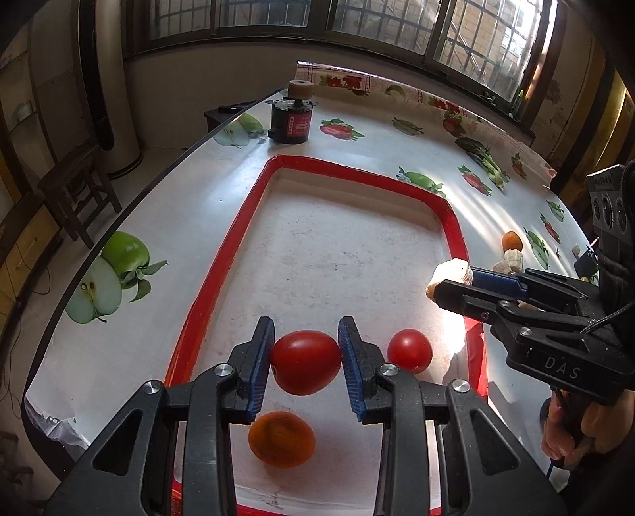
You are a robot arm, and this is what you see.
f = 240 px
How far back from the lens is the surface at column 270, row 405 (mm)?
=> The scene depth at the surface at column 270, row 405 is 132mm.
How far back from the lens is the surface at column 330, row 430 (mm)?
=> The scene depth at the surface at column 330, row 430 is 127mm.
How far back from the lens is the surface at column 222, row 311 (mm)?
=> The scene depth at the surface at column 222, row 311 is 165mm.
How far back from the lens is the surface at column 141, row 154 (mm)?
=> The scene depth at the surface at column 141, row 154 is 1507mm.
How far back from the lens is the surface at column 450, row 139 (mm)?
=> The scene depth at the surface at column 450, row 139 is 469mm.
